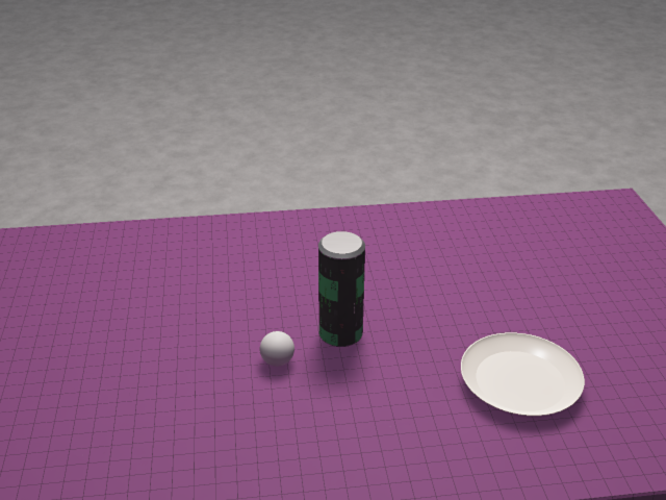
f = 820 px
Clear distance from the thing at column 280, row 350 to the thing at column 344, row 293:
42 mm
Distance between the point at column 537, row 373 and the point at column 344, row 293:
237 mm
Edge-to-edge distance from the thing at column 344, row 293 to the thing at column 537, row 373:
124 mm
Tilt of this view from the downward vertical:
56°
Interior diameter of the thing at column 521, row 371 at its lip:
133 mm
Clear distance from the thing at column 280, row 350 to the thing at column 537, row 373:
190 mm
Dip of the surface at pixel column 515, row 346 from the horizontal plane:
29°
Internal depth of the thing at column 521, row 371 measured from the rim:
13 mm
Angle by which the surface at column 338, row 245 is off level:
0°
